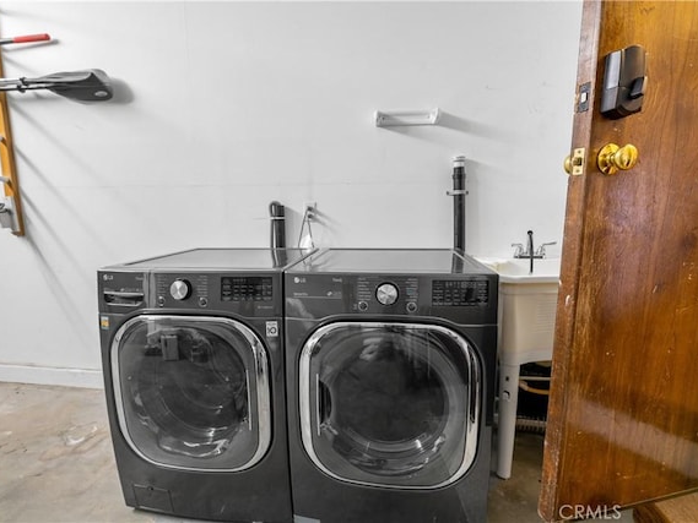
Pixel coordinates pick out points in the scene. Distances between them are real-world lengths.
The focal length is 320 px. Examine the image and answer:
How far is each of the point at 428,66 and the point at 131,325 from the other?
1.67m

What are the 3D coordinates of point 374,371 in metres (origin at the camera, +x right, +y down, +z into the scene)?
(0.08, 0.35, 1.02)

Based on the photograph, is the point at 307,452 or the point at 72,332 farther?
the point at 72,332

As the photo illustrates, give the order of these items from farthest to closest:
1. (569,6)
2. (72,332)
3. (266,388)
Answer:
1. (72,332)
2. (569,6)
3. (266,388)

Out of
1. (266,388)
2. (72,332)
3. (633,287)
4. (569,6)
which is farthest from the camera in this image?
(72,332)

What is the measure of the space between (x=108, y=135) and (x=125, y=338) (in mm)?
1323

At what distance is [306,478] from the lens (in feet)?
3.48

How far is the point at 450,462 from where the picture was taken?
3.35 feet

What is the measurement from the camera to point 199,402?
1.11 meters

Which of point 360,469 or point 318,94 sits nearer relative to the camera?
point 360,469

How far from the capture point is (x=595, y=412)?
0.88 meters

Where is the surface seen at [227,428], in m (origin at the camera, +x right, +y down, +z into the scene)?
(-0.42, 0.57, 1.09)

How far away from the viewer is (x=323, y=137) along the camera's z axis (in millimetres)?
1644

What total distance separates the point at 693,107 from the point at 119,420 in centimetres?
191

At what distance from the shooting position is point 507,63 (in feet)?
5.06

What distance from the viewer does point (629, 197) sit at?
32.0 inches

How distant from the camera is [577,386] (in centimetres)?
86

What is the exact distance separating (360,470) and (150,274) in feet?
3.06

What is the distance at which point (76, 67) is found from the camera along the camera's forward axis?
67.4 inches

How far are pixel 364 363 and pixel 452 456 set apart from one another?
0.40 meters

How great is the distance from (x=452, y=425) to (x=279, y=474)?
594mm

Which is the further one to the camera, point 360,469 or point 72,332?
point 72,332

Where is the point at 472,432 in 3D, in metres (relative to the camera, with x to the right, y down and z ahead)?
(0.37, 0.52, 0.99)
